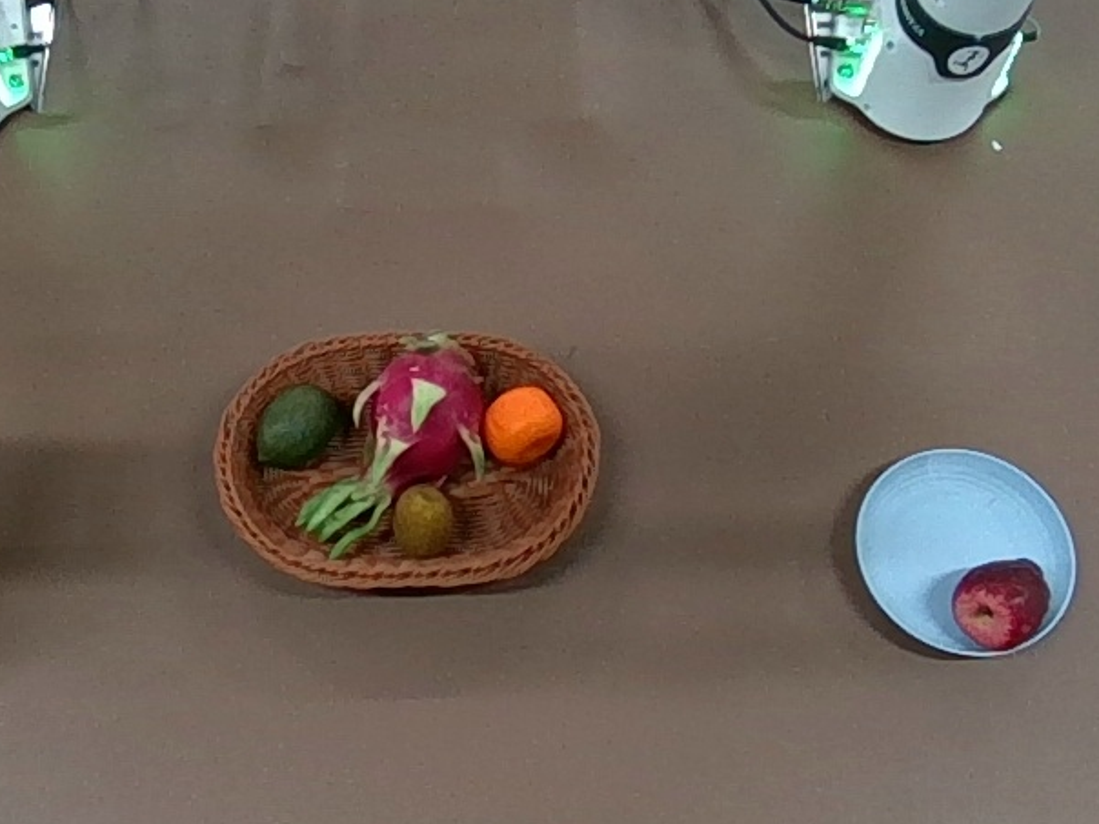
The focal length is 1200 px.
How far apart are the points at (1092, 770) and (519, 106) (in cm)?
85.2
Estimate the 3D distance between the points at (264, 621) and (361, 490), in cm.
15.0
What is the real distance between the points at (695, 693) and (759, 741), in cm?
6.8
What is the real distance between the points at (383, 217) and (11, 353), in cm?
40.2
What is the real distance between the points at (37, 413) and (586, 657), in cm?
58.4
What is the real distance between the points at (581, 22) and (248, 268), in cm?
46.7
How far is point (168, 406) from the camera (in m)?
1.181
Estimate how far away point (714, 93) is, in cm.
130.6
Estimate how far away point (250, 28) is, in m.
1.347
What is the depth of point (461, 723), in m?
1.066
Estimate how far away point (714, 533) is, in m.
1.125
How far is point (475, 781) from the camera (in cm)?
105.3
